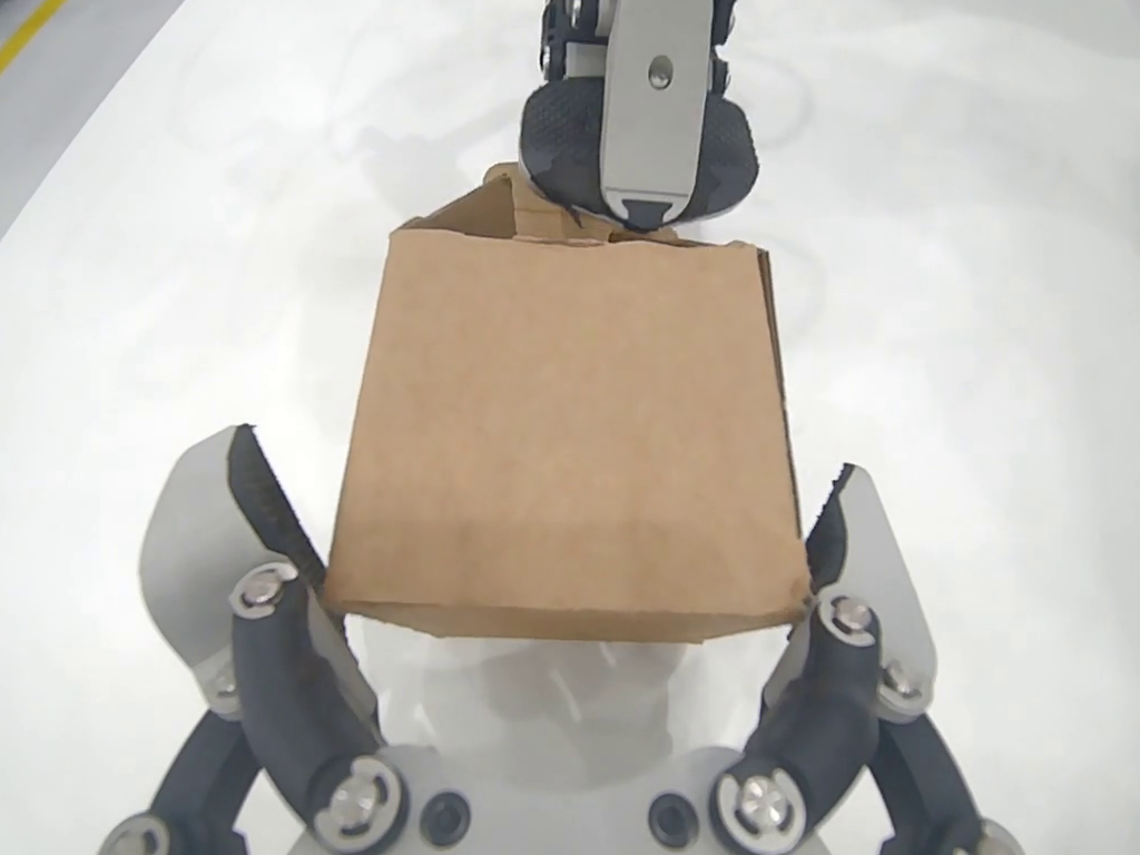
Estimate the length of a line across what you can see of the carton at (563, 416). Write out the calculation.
True size ≈ 8.3 cm
Edges: (363, 380), (792, 458)
Size in pixels = √((792 − 363)² + (458 − 380)²) = 436 px
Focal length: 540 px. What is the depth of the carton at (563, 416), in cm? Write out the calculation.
Distance = focal length × true size ÷ size in pixels = 540 × 8.3 ÷ 436 = 10.3 cm
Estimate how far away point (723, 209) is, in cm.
12.8
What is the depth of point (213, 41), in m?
0.272
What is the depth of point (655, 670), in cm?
15.5
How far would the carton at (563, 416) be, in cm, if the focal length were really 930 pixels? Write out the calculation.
Distance = focal length × true size ÷ size in pixels = 930 × 8.3 ÷ 436 = 17.7 cm
